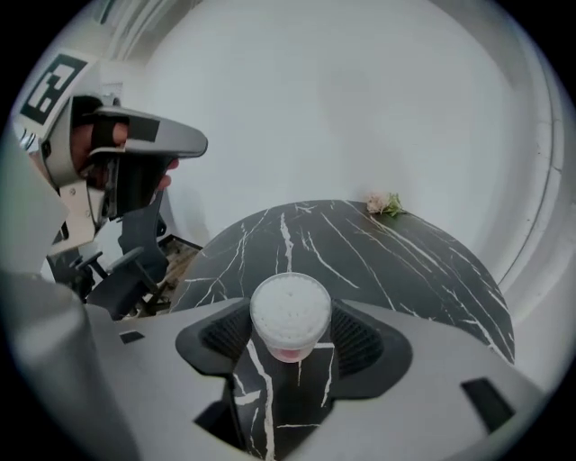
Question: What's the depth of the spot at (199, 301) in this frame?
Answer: Approx. 201 millimetres

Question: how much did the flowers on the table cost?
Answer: can't tell from a photo

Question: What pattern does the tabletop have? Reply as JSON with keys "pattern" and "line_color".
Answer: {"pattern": "marble veining", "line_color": "white"}

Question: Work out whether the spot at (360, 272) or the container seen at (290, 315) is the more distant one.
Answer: The spot at (360, 272)

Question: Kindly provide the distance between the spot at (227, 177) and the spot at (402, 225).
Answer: Approx. 995 millimetres

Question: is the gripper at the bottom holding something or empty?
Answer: holding something

